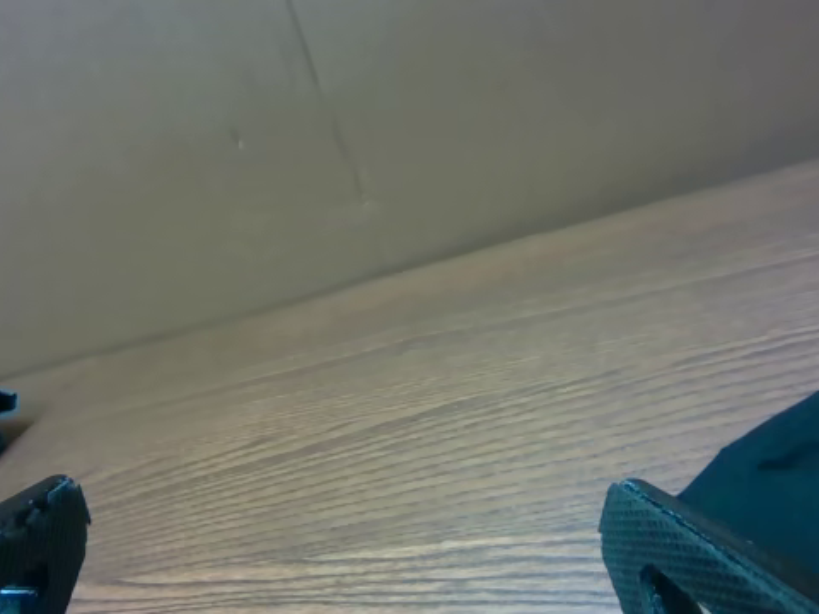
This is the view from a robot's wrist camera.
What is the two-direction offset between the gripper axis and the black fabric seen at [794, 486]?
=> 20.5 cm right and 10.8 cm down.
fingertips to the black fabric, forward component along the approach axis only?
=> 12.2 cm.
